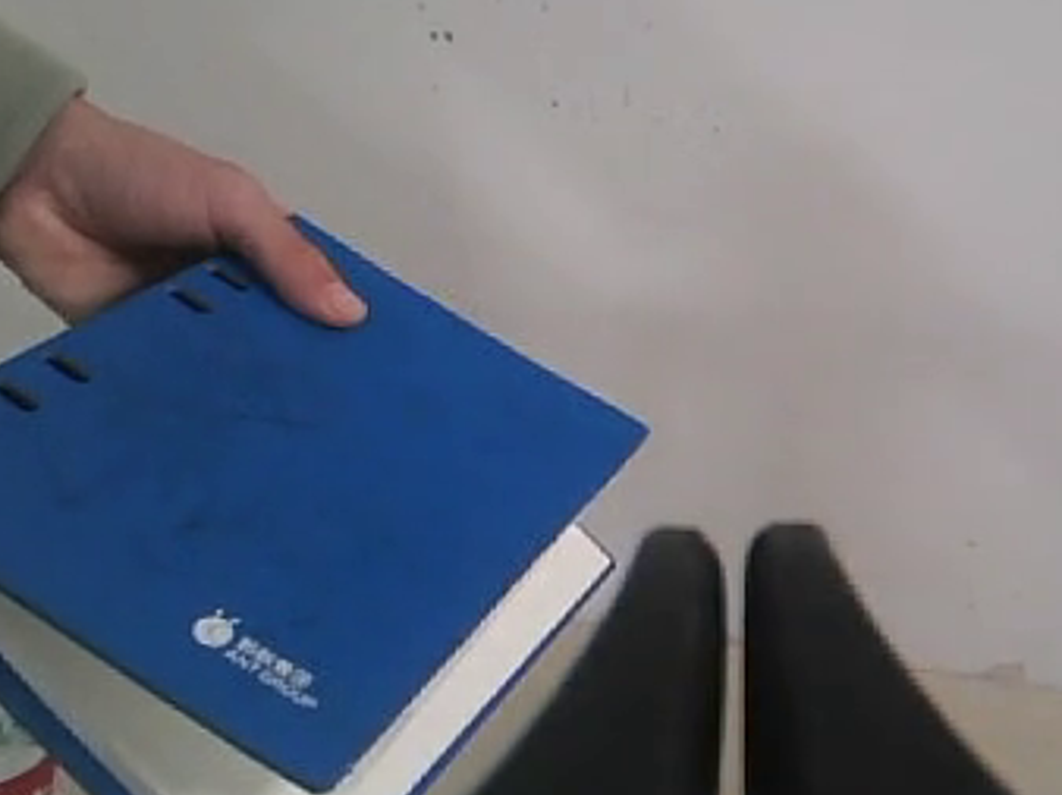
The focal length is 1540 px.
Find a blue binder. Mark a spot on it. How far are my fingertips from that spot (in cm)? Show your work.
Where the fingertips would meet: at (742, 630), depth ~ 12.0 cm
Blue binder: at (221, 532), depth ~ 35.2 cm
Ahead = object depth - fingertip depth = 35.2 - 12.0 = 23.2 cm
Right of the fingertips ~ -11.9 cm
Down from the fingertips ~ 3.9 cm
Straight-line distance = sqrt(ahead**2 + right**2 + down**2) = sqrt(23.2**2 + (-11.9)**2 + 3.9**2) = 26.4 cm
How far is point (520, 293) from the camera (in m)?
0.831
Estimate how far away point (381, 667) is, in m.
0.333
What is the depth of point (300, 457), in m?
0.379
